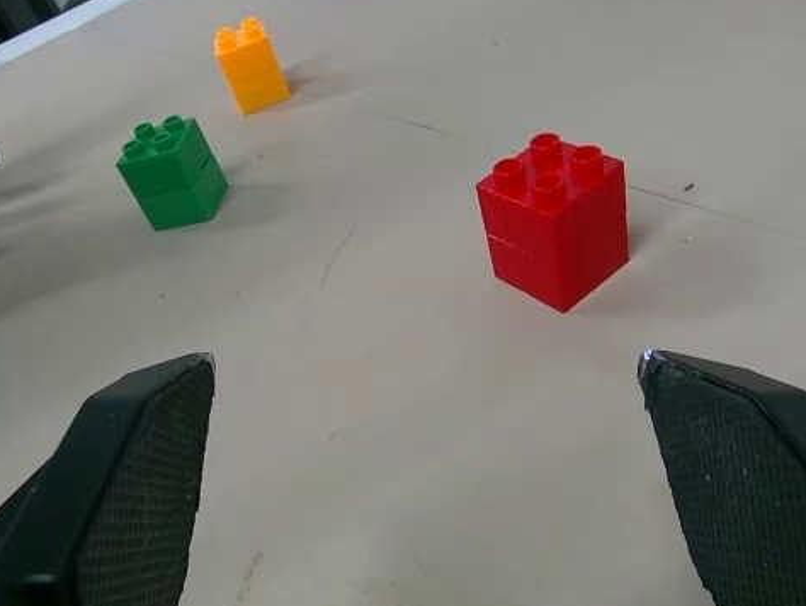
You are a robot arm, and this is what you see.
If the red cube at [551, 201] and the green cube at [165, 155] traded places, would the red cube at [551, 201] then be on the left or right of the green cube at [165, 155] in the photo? left
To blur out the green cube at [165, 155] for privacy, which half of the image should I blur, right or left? left
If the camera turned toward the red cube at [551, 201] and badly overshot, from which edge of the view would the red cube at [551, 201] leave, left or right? left
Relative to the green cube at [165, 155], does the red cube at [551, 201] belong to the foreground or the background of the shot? the foreground
